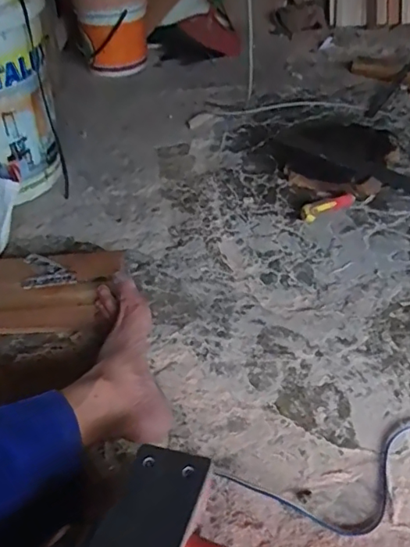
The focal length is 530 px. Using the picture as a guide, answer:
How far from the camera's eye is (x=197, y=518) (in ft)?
1.478

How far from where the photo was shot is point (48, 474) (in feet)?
1.668

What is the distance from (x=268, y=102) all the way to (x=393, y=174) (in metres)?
0.404

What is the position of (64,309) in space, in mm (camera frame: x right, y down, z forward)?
(-206, 53, 759)

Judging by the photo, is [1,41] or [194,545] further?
[1,41]

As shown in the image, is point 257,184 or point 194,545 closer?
point 194,545

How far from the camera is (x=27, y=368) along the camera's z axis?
2.405 ft

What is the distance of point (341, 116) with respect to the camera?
129.6 cm

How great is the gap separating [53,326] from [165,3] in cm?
133.0

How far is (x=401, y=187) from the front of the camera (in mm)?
1062

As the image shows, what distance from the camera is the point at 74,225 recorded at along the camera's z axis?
3.285 ft

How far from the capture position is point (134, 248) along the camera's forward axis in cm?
95.1

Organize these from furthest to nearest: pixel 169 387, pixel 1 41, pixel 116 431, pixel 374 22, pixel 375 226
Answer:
1. pixel 374 22
2. pixel 375 226
3. pixel 1 41
4. pixel 169 387
5. pixel 116 431

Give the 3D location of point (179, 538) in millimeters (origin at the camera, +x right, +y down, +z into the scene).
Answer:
(-21, 222, 421)

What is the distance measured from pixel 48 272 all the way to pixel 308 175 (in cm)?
55.9

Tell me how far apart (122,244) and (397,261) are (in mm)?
469

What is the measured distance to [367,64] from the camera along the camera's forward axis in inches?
58.01

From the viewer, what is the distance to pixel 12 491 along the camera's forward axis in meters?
0.484

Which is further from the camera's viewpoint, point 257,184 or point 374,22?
point 374,22

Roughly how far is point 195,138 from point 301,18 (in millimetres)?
673

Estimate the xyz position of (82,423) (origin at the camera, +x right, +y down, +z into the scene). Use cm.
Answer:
(-14.1, 17.2, 58.2)

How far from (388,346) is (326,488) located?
24.5cm

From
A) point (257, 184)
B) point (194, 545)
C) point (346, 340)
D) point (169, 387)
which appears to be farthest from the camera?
point (257, 184)
